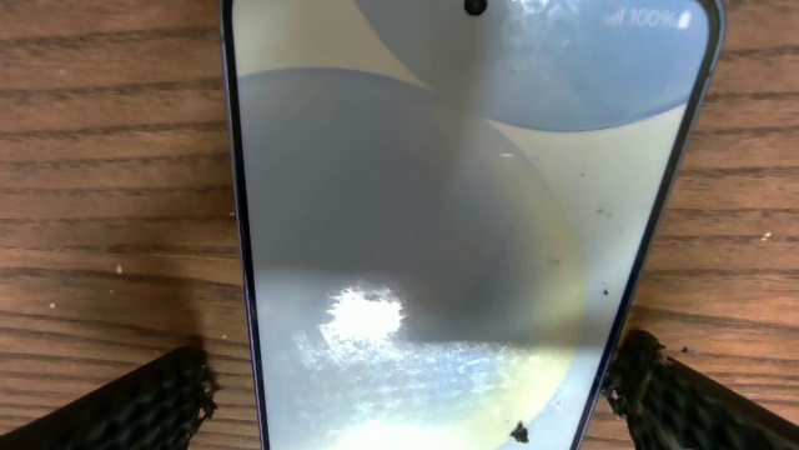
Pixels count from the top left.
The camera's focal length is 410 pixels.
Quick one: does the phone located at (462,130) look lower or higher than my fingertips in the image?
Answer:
Higher
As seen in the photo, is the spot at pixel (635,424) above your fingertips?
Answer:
No
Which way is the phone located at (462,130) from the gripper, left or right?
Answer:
Right
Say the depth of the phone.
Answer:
~7.3 centimeters
